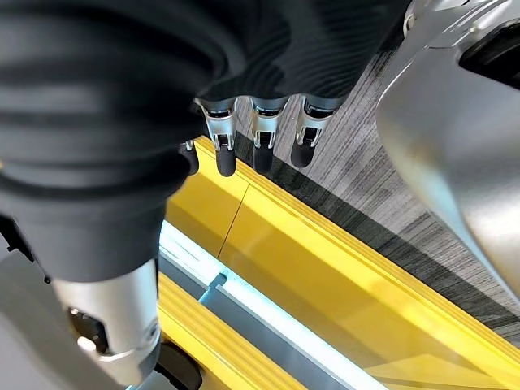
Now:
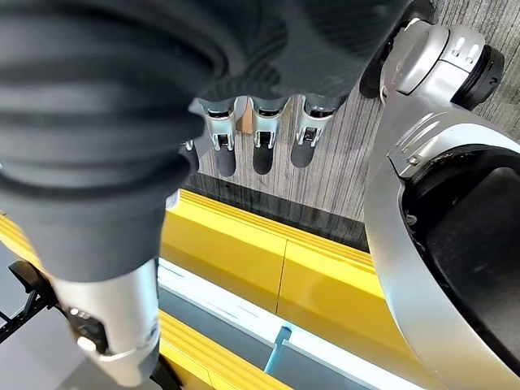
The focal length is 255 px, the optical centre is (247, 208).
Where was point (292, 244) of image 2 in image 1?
[253, 190]
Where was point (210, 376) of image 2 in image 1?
hidden
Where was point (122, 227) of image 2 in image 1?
on the gripper
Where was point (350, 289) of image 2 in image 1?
[296, 246]
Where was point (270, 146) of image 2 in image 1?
on the gripper
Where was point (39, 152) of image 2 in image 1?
on the gripper
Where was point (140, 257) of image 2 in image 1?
on the gripper
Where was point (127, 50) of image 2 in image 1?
on the gripper
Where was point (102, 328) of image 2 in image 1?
on the gripper
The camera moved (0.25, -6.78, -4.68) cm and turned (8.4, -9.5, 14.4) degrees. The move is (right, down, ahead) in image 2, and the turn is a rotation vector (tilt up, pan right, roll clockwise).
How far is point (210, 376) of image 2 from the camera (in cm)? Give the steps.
In image 1: hidden, so can't triangulate
Depth ≈ 47.4 cm
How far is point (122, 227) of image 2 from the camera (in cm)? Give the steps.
In image 1: it moves with the camera, so can't triangulate
Depth ≈ 5.5 cm
